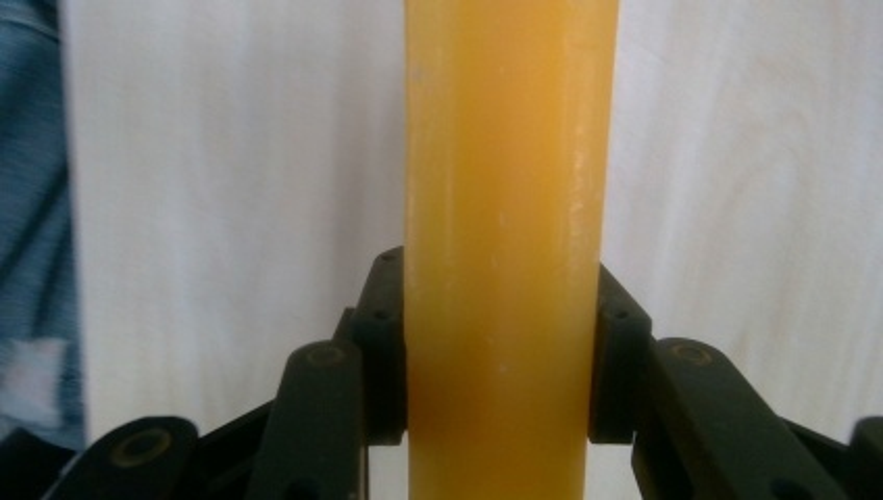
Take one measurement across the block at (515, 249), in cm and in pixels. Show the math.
Actual span: about 3.2 cm
Edge pixels: (405, 249), (598, 249)
Span in pixels = 598 - 405 = 193 px
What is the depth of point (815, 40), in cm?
15.1
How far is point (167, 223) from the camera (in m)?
0.175
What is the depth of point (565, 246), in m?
0.070
